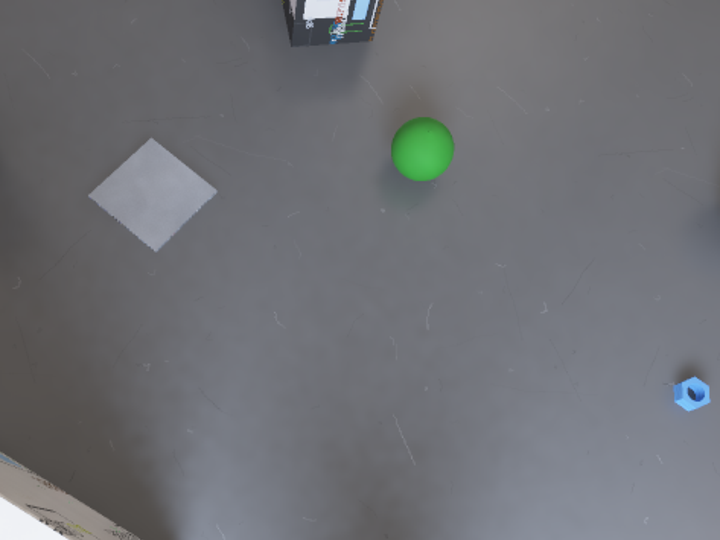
What is the distance between the camera and the nut at (697, 390)? Report lengths in m.
I'd say 0.504 meters.

How far from the ball at (422, 149) is the nut at (697, 390)? Report lengths in m.
~0.252 meters

what is distance of the ball at (422, 149) to the camera
Report lengths in m.
Somewhere near 0.497 meters.

If you stretched a string from point (360, 15) straight to point (678, 387), how long would it be? Report lengths in m.
Close to 0.349 meters.

Is it more than 1 meter from the camera to the tile at (152, 193)?
No.

If I'm looking through this camera, how far away is point (360, 15)? Report lengths in m.
0.544 meters or so.

Need depth of point (143, 230) from the camera. Report lengths in m.
That's 0.482 meters.

